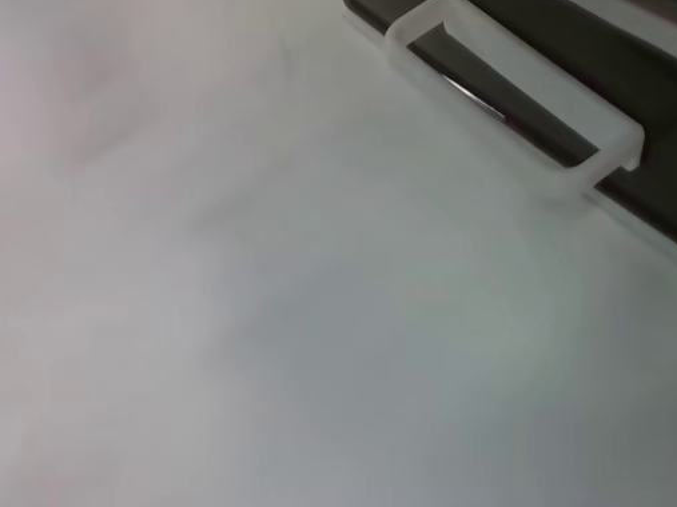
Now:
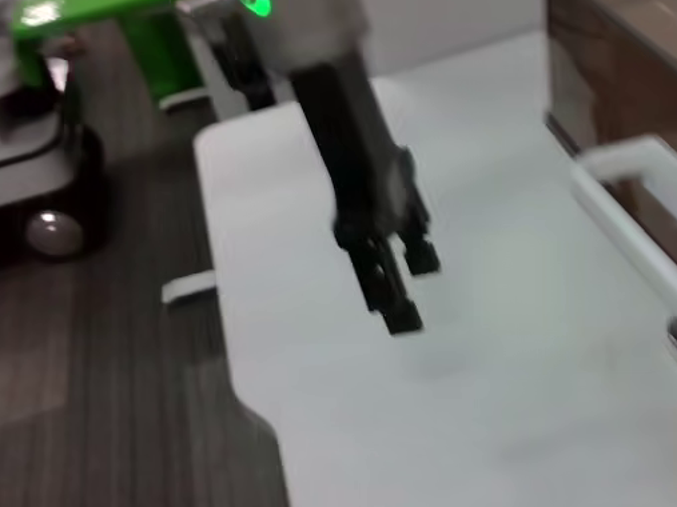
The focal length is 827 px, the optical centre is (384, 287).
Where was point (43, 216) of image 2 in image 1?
out of view
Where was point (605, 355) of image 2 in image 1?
[284, 60]
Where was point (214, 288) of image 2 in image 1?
out of view
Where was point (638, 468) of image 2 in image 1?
[345, 178]
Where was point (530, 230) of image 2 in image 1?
out of view
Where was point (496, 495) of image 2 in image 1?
[180, 274]
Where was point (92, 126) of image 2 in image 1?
out of view
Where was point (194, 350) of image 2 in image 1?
out of view
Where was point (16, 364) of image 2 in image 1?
out of view
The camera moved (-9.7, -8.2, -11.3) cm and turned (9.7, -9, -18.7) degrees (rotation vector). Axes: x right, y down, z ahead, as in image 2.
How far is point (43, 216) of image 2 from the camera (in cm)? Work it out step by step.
Match in image 1: out of view, so can't triangulate
Depth by eye ≈ 180.8 cm
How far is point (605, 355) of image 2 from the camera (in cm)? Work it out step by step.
Match in image 1: (284, 60)
Lens distortion: small
With the camera's turn undone = (284, 60) rotated by (-9.7, 9, 18.7) degrees = (467, 205)
Disparity in y = 205 - 355 = -150 px
Pixels from centre = 205 - 287 = -82 px
Depth = (focal length * move down - pixels from centre * move ahead) / disparity = (827 * (-8.2) - (-82) * (-11.3)) / (-150) = (-6781.4 - 926.6) / (-150) = -7708 / (-150) = 51.4 cm
